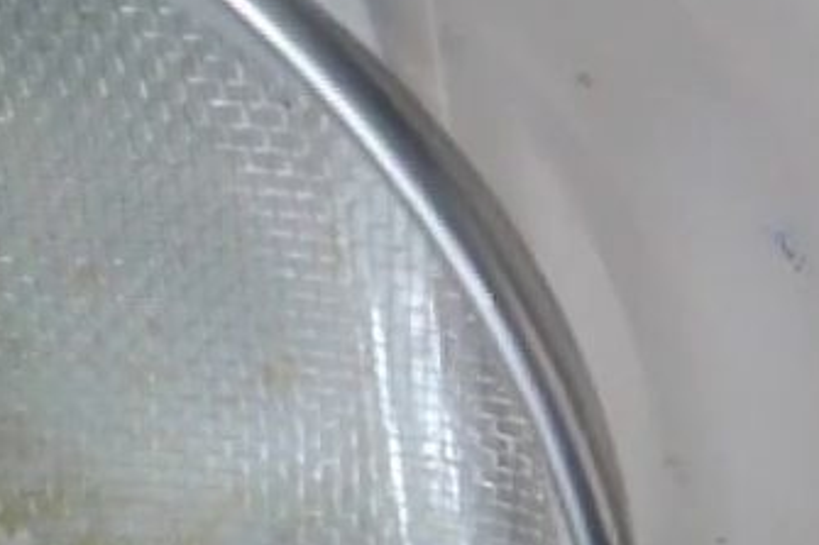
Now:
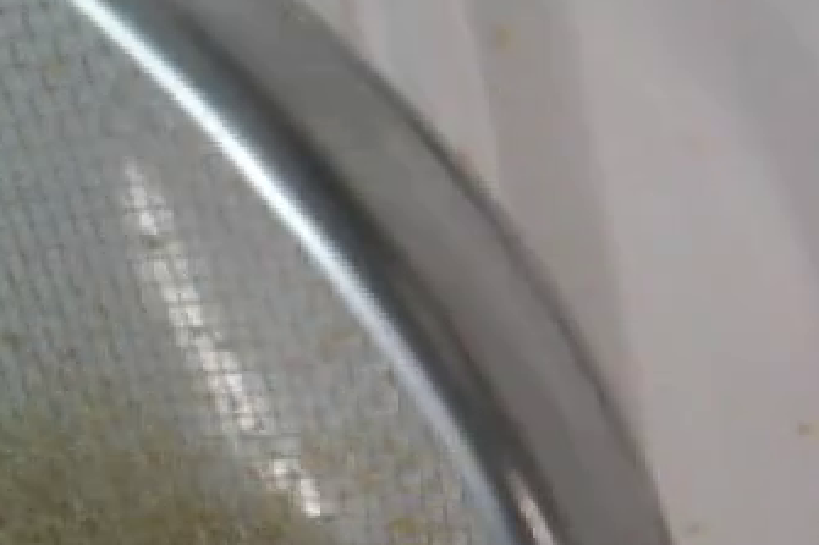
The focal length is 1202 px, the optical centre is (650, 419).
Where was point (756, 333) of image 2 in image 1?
[618, 388]
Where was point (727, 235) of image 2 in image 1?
[592, 306]
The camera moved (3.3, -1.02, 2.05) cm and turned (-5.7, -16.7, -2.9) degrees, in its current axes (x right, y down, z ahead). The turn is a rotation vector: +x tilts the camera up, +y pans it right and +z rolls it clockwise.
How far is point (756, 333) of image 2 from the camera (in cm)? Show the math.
Match in image 1: (618, 388)
Lens distortion: small
Without the rotation = (618, 388) rotated by (5.7, 16.7, 2.9) degrees = (982, 271)
Parallax in x = 982 − 756 = 226 px
Pixels from centre = 982 − 650 = 332 px
Depth = (focal length × move right − pixels from centre × move ahead) ÷ parallax = (1202 × 3.3 − 332 × 2.05) ÷ 226 = (3966.6 − 680.6) ÷ 226 = 3286 ÷ 226 = 14.5 cm
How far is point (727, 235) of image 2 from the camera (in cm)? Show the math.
Match in image 1: (592, 306)
Lens distortion: small
Without the rotation = (592, 306) rotated by (5.7, 16.7, 2.9) degrees = (960, 184)
Parallax in x = 960 − 727 = 233 px
Pixels from centre = 960 − 650 = 310 px
Depth = (focal length × move right − pixels from centre × move ahead) ÷ parallax = (1202 × 3.3 − 310 × 2.05) ÷ 233 = (3966.6 − 635.5) ÷ 233 = 3331.1 ÷ 233 = 14.3 cm
